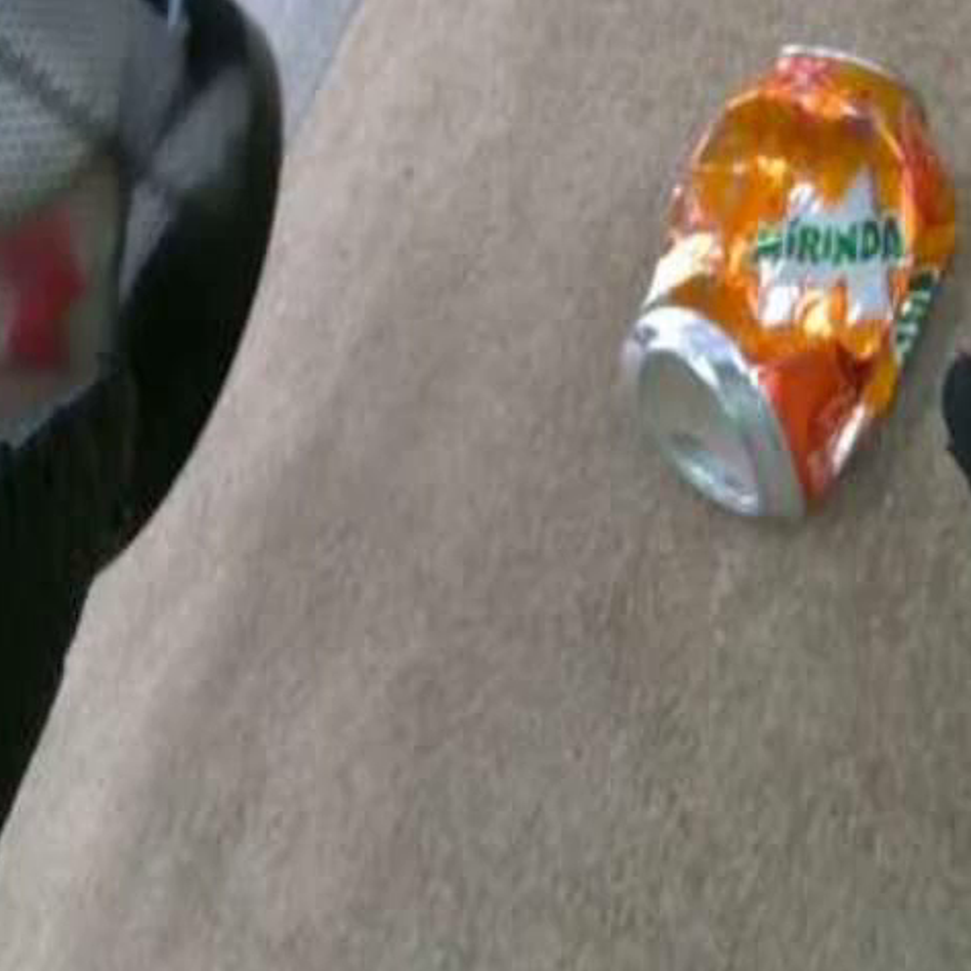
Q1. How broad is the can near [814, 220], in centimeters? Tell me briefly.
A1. Side to side, the width of the can near [814, 220] is about 9 cm.

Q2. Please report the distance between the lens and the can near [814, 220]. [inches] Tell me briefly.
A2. The distance between the lens and the can near [814, 220] is 12 in.

